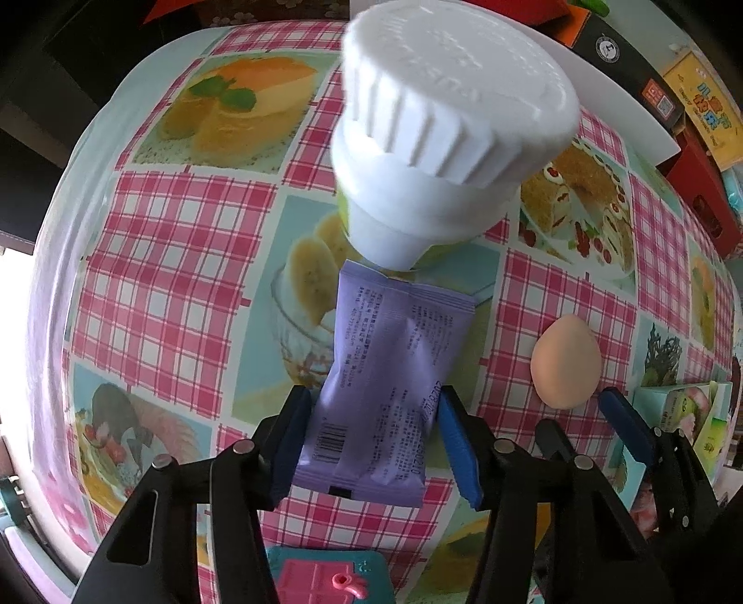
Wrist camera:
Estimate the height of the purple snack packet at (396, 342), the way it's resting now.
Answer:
Its top is 0.019 meters up.
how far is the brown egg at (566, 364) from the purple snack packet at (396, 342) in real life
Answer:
approx 0.083 meters
